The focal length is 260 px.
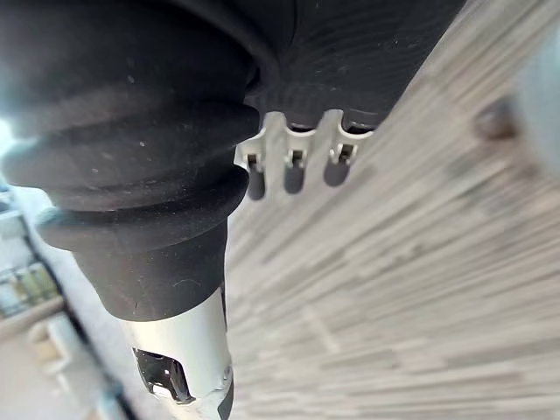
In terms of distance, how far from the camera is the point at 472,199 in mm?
451

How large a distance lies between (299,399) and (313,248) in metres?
0.656

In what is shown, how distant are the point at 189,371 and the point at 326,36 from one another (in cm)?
9.1

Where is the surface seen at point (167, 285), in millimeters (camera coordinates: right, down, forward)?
(-24, 15, 61)

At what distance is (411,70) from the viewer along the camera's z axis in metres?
0.076

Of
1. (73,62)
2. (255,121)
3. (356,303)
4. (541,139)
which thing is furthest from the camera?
(356,303)

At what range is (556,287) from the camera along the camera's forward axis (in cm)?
41.8

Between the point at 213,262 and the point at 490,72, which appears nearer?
the point at 213,262

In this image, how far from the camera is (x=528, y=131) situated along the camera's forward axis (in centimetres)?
37.7

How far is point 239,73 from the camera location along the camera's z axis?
52 mm

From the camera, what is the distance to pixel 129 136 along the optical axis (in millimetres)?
41

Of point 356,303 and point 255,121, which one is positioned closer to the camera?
point 255,121

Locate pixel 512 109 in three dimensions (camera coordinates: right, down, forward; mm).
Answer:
(349, -161, 381)

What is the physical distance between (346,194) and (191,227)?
572 millimetres

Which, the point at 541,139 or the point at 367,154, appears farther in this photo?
the point at 367,154

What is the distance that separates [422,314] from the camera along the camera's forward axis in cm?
57.8

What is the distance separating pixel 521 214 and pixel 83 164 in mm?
566

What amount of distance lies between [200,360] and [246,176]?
0.173 ft

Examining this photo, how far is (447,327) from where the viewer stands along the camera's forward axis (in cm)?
55.4

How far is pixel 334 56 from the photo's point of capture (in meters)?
0.066

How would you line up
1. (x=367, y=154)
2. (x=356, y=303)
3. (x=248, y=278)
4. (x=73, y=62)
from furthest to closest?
(x=248, y=278) > (x=356, y=303) > (x=367, y=154) > (x=73, y=62)

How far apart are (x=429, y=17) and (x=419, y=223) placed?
1.734ft

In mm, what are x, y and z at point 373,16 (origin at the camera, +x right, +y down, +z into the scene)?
(22, -46, 59)
